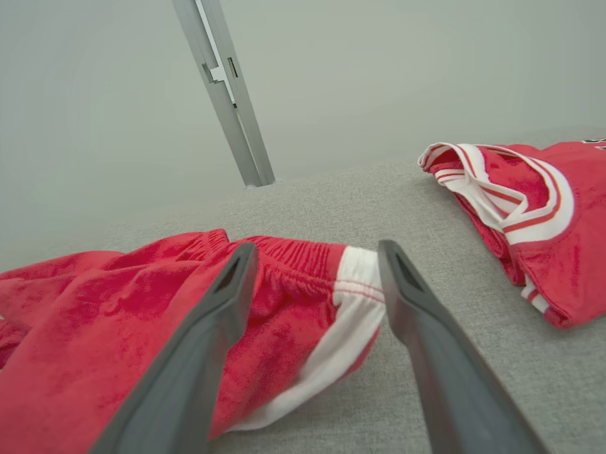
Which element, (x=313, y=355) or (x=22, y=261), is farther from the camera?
(x=22, y=261)

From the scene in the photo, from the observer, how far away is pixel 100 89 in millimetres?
619

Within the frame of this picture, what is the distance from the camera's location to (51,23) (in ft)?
1.81

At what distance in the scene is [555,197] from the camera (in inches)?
7.62

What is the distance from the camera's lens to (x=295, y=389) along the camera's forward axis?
133mm

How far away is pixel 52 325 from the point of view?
15.7 centimetres

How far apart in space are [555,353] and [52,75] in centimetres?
86.0

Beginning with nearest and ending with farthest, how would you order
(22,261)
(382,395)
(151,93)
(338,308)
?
(338,308) < (382,395) < (22,261) < (151,93)

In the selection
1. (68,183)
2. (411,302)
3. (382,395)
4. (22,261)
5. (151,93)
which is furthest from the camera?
(68,183)

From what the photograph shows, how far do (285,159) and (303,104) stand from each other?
0.13 m

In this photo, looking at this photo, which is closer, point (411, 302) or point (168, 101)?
point (411, 302)

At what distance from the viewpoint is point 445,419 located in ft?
0.19

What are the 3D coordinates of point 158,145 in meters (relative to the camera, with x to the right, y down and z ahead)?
(-0.319, -0.180, 0.683)

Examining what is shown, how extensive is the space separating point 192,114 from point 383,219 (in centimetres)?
53.1

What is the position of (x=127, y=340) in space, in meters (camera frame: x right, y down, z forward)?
(-0.091, 0.059, 0.160)

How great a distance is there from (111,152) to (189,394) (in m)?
0.78

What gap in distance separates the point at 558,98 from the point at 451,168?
0.53 m

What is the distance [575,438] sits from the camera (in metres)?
0.12

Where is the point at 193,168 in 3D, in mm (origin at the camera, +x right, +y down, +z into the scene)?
(-252, -134, 713)

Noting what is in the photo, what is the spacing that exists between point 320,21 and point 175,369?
0.61 meters

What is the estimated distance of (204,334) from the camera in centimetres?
7.2

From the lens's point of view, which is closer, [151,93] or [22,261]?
[22,261]

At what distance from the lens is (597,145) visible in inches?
10.14
